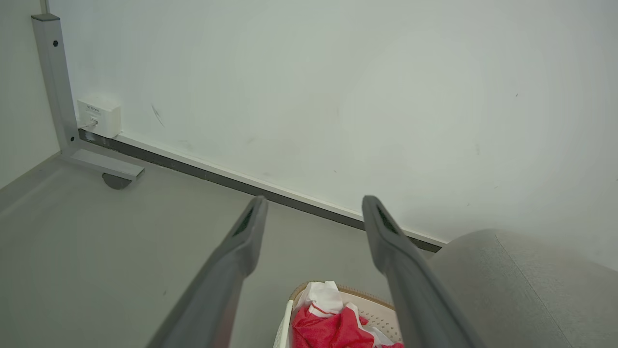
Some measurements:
**What's the range from the camera to the spot at (x=83, y=51) (millimeters)?**
566

**Compute the depth of the spot at (x=78, y=94) in camera coordinates. I need it in millimeters.**
624

**Find the distance between the spot at (x=478, y=317) and the spot at (x=319, y=62). I need it in millimeters.**
676

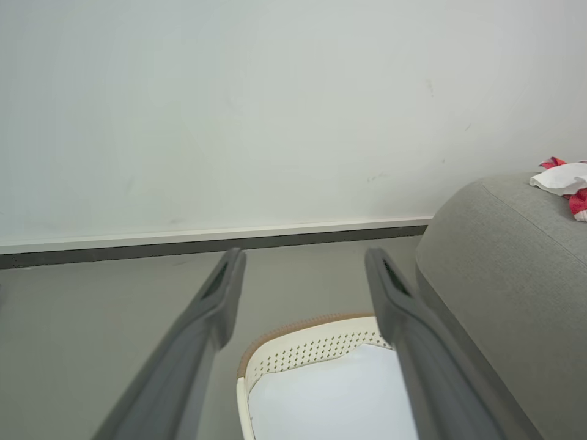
**What's the range from the camera to the spot at (x=513, y=387) (millimeters)?**
446

**Compute the depth of the spot at (x=512, y=232) in camera coordinates. I need it in millimeters.**
469

**Find the distance between the spot at (x=143, y=341) and the spot at (x=513, y=387). I need it in millimeters.**
648

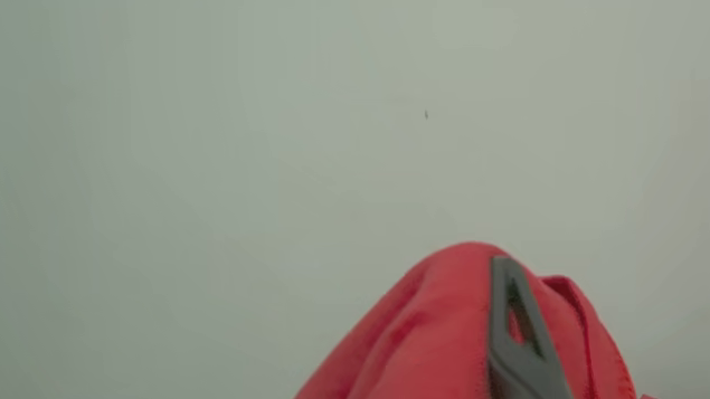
**What's the range from the camera to the spot at (x=630, y=188) (millimeters)?**
597

**Compute the depth of the spot at (x=290, y=209) in camera coordinates. I need it in millimeters.**
645

**Find the distance between the spot at (x=443, y=29) and the spot at (x=181, y=302). I need it in millimeters.**
426

